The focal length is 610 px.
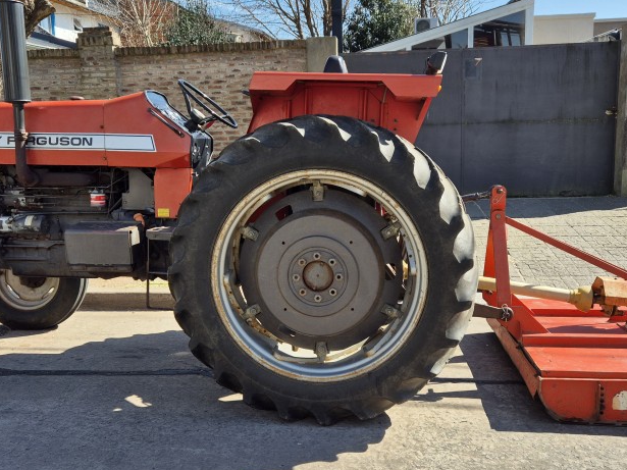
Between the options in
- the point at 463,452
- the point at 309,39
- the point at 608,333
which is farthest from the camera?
the point at 309,39

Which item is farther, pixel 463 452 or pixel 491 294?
pixel 491 294

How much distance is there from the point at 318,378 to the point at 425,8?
18.8 m

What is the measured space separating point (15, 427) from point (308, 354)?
1.57 m

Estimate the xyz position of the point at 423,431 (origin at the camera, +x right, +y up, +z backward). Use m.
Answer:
(0.51, -0.91, -2.84)

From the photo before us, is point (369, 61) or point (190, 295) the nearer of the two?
point (190, 295)

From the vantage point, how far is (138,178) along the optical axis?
3.48 meters

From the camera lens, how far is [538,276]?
222 inches

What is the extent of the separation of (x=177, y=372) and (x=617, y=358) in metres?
2.36

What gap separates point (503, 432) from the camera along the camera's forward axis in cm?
283

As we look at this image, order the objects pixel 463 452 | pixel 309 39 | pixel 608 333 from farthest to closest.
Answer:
1. pixel 309 39
2. pixel 608 333
3. pixel 463 452

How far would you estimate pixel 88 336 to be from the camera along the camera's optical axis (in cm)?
437

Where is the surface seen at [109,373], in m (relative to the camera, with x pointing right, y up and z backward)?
(-1.21, -0.82, -3.60)

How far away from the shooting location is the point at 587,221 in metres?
7.32

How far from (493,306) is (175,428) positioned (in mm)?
1894

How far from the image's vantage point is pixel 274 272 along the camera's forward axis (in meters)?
2.92

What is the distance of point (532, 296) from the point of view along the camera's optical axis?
3447mm

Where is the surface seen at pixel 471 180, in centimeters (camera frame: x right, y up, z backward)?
(230, 79, -891)

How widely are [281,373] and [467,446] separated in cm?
88

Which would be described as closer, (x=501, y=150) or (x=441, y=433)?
(x=441, y=433)

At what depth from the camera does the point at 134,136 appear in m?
3.32

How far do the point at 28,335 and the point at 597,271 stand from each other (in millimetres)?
4975

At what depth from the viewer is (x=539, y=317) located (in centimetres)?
364
